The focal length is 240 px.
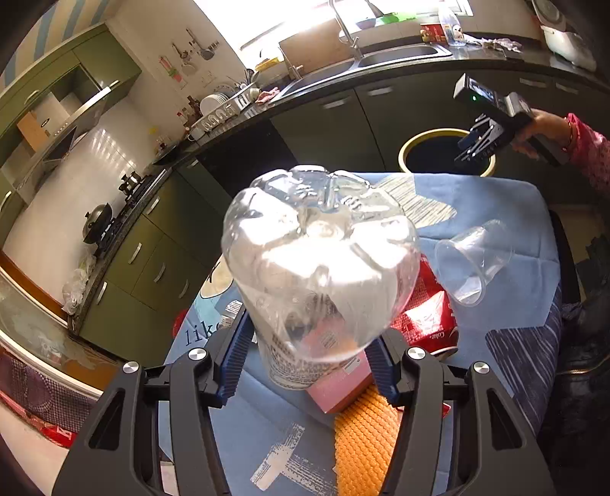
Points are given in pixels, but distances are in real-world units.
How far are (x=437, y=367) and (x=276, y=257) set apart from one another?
0.066 metres

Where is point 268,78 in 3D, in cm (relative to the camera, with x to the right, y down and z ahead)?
(-21.1, -108.9, 117.1)

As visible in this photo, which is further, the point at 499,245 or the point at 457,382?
the point at 499,245

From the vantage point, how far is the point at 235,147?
109.4cm

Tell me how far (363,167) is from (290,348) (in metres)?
1.041

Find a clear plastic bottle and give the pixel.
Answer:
[320,267]

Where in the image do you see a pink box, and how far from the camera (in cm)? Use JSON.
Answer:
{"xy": [339, 385], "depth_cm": 18.4}

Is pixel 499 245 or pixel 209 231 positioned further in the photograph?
pixel 209 231

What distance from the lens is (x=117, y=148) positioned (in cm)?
136.1

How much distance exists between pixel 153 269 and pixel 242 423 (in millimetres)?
1348

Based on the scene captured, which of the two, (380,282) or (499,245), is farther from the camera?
(499,245)

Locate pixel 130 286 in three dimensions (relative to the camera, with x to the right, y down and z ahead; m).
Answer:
(-1.040, 0.210, 1.135)

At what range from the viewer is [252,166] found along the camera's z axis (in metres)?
1.194

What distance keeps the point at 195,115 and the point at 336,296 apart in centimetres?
185.5

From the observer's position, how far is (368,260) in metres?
0.070

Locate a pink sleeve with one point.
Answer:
(583, 149)

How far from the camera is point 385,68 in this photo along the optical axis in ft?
1.906

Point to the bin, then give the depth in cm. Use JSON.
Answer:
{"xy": [416, 143], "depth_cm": 48.7}

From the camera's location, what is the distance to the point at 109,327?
986mm

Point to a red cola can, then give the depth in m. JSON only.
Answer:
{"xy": [427, 321], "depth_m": 0.177}

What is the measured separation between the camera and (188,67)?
3.780ft

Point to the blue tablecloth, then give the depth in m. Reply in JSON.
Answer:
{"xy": [496, 206], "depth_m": 0.247}

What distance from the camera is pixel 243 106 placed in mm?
1141
